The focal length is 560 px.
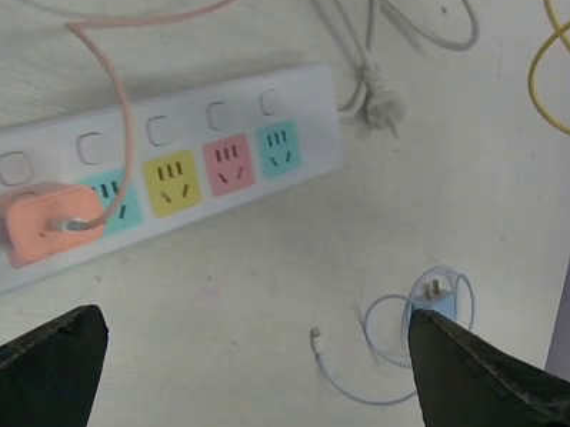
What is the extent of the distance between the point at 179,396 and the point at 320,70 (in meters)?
0.251

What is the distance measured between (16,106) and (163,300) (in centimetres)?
15.0

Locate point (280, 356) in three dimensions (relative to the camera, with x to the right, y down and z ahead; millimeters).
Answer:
(-4, 116, 447)

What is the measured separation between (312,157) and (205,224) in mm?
90

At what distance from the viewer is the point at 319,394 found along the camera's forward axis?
0.481 metres

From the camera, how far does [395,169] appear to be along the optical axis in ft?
1.688

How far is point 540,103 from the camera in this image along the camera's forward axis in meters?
0.671

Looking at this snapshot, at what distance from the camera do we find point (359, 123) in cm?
47.8

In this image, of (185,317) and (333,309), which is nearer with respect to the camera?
(185,317)

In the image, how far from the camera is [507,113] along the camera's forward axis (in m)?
0.627

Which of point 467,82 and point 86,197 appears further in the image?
point 467,82

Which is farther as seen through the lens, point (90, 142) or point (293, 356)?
point (293, 356)

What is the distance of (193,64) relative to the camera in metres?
0.372

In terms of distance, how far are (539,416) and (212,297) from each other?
33.5cm

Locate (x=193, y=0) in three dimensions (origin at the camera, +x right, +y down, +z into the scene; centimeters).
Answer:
(-5.9, -13.6, 36.8)

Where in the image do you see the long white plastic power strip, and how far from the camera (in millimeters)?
[307, 103], 398 millimeters

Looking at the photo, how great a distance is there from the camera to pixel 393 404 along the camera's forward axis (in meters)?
0.552

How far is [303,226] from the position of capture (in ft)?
1.471
